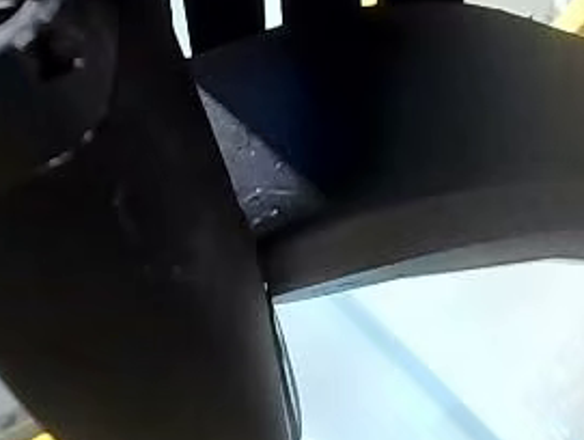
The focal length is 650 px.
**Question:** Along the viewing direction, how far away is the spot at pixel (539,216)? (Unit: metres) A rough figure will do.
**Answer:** 0.10 metres

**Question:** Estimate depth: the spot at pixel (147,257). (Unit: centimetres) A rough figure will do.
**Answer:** 6 centimetres

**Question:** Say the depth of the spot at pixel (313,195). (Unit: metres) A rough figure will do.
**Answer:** 0.09 metres

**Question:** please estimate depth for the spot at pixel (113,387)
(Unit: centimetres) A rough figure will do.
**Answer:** 8 centimetres

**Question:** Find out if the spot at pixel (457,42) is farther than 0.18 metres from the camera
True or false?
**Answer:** False

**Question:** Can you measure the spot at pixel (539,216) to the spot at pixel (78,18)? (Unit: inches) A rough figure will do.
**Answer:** 3 inches

